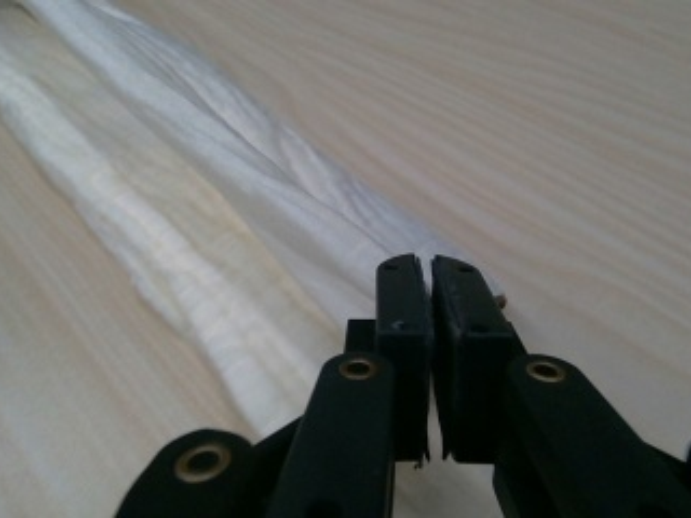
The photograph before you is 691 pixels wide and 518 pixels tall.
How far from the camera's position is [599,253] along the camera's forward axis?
163 mm

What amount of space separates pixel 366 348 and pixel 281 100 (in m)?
0.169

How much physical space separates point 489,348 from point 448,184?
124mm

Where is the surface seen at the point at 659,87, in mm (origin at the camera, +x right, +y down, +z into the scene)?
(150, -82, 212)

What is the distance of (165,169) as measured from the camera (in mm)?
198

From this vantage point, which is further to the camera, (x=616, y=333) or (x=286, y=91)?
(x=286, y=91)

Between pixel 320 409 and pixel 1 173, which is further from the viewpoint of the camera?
pixel 1 173

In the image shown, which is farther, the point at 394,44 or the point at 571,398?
the point at 394,44

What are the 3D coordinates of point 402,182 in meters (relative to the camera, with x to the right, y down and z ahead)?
(0.023, -0.031, 0.188)

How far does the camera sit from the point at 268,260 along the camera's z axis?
6.68 inches

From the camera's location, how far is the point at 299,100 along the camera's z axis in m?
0.220

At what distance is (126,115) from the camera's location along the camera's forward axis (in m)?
0.219

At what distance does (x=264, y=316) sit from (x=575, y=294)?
0.104 metres

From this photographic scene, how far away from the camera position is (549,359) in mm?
69

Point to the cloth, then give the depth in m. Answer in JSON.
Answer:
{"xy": [191, 206], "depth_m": 0.186}

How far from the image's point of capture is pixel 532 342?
147mm

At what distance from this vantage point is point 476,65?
0.228m

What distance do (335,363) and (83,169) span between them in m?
0.172
